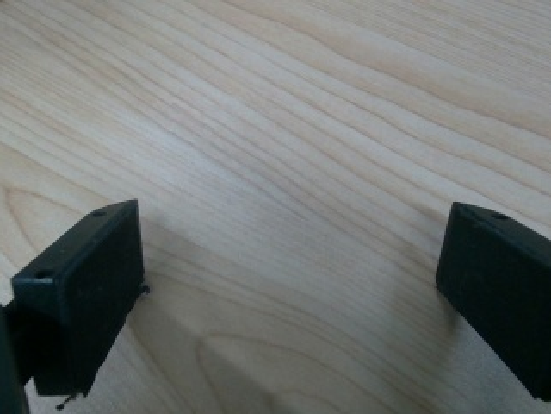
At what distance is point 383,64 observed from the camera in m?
0.144

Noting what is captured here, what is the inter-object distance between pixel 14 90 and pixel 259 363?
13.0 centimetres

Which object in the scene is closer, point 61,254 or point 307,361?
point 61,254

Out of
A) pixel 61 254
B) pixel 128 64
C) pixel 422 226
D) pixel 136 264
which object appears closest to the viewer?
pixel 61 254

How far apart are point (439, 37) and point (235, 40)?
0.082m

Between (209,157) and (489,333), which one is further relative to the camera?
(209,157)

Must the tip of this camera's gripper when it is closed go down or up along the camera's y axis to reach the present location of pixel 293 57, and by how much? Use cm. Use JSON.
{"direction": "up", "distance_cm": 6.4}

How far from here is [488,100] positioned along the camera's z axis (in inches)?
5.42

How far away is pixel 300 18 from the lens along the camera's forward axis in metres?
0.155

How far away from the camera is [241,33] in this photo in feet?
0.490

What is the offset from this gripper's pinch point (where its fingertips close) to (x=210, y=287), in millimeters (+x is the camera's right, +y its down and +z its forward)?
(-20, 16, -10)

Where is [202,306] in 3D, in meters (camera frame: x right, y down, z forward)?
(-0.020, 0.027, 0.100)

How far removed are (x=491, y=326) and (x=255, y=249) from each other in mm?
59

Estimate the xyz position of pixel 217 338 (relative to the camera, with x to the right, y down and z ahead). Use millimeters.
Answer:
(-15, 34, 97)

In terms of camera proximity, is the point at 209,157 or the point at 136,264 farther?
the point at 209,157

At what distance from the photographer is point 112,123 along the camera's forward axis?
4.99 inches

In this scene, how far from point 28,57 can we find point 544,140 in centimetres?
19.1

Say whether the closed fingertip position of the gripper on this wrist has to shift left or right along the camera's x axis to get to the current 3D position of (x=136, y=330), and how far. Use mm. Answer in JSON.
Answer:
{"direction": "left", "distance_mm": 39}

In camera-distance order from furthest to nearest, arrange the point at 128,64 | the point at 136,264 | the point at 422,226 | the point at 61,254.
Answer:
the point at 128,64 → the point at 422,226 → the point at 136,264 → the point at 61,254

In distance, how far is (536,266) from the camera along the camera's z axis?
67mm

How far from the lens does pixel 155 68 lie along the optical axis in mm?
139

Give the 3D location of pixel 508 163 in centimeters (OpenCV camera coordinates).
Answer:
(7.5, -1.4, 12.6)

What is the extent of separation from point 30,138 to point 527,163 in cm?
16.6

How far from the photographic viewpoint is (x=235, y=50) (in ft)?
0.475

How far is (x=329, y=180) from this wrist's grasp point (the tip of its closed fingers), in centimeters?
2.2

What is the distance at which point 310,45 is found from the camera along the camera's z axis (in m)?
0.147

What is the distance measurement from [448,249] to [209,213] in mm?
65
